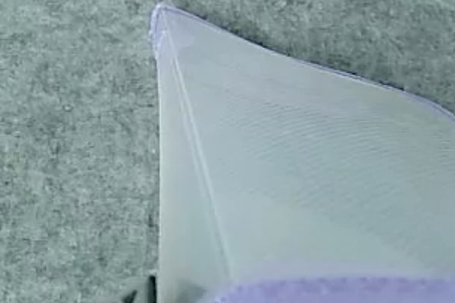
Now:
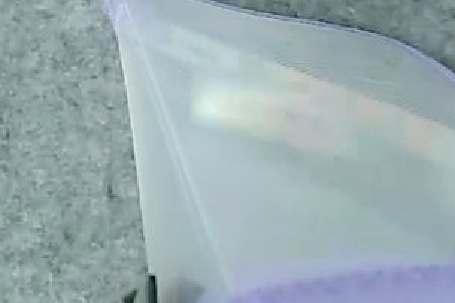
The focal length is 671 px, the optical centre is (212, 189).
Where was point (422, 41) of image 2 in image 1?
out of view
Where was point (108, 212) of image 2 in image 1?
[145, 241]
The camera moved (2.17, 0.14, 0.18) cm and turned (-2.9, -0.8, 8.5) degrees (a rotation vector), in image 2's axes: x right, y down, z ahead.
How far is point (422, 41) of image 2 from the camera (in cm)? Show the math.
Match in image 1: out of view, so can't triangulate
Depth by eye ~ 29.5 cm
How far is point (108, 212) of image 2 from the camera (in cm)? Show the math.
Match in image 1: (145, 241)
Lens distortion: small
With the camera's turn undone = (145, 241) rotated by (2.9, 0.8, -8.5) degrees = (160, 216)
Shift in x = 160 - 108 = 52 px
Pixels from centre = 160 - 212 = -52 px
Depth = (focal length * move right - pixels from centre * move ahead) / shift = (671 * 2.17 - (-52) * 0.18) / 52 = (1456.07 - (-9.36)) / 52 = 1465.43 / 52 = 28.2 cm
